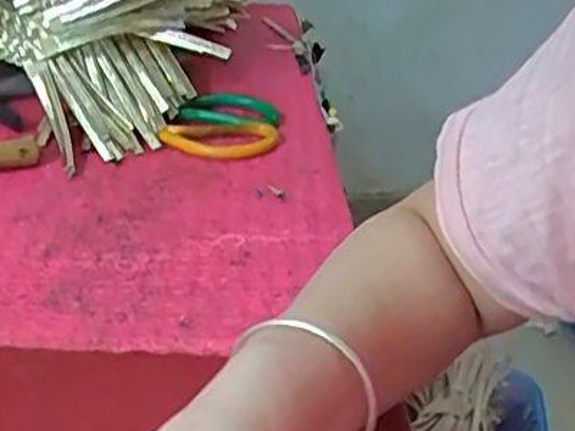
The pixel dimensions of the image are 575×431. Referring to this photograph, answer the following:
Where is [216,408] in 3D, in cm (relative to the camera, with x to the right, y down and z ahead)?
(-2.0, 5.4, 22.7)

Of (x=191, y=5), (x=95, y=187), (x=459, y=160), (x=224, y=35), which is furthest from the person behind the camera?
(x=224, y=35)

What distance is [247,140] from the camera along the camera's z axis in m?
0.671

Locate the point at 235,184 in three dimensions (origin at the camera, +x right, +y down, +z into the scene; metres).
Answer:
(-0.040, -0.023, 0.621)

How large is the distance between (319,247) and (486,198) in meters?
0.232

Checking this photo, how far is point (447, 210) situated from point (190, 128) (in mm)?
374

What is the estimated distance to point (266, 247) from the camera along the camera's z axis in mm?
552

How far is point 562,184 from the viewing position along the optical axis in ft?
0.972

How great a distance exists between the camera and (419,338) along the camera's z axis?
0.352 metres

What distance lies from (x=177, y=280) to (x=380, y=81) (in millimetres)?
1230

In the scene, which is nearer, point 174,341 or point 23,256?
point 174,341

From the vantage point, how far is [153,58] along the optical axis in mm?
683

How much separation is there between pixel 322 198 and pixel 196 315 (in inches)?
6.26

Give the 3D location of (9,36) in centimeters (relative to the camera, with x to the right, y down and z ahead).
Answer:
(-22.9, -14.7, 66.7)

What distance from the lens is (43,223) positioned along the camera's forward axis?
557 mm

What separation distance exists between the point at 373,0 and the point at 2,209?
1.112m

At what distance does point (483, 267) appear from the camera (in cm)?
34.4

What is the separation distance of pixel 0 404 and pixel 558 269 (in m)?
0.263

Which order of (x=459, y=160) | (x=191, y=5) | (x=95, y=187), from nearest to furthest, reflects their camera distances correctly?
(x=459, y=160) → (x=95, y=187) → (x=191, y=5)

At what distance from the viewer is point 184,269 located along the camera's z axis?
52.7 cm

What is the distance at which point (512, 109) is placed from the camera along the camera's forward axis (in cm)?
32.4

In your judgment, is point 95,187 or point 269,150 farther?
point 269,150

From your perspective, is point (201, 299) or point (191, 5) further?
point (191, 5)
